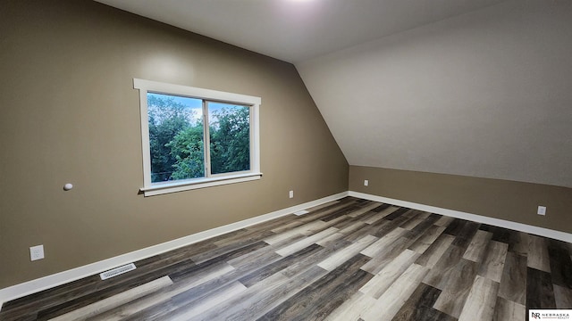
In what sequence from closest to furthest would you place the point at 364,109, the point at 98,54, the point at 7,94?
the point at 7,94 < the point at 98,54 < the point at 364,109

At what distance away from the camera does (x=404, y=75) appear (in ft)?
9.84

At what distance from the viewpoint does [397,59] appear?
288 centimetres

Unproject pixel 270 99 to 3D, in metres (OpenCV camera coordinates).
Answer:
(-0.24, -0.93, 3.59)

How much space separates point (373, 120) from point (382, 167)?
1317 millimetres

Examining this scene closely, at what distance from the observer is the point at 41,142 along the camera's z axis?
1982mm

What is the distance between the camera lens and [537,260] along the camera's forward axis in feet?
8.30

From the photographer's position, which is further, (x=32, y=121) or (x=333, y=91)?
(x=333, y=91)

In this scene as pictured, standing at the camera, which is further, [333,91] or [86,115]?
[333,91]

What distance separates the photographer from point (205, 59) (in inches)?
112

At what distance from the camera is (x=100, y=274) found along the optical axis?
2260mm

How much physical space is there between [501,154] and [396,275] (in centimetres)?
245

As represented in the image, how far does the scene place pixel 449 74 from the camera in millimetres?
2711

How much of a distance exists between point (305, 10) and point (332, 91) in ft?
5.88

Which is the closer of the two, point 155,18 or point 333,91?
point 155,18

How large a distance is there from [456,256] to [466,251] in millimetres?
233

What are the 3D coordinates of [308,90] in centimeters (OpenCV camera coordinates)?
(40, -123, 414)

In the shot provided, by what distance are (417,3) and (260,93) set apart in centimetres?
211

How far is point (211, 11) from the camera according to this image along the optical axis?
2252 mm

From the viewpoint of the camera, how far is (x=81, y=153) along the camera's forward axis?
2.16m

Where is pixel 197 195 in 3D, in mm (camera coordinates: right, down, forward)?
(-1091, 438, 2922)

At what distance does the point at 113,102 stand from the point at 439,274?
11.7ft

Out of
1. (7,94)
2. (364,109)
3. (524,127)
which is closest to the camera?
(7,94)
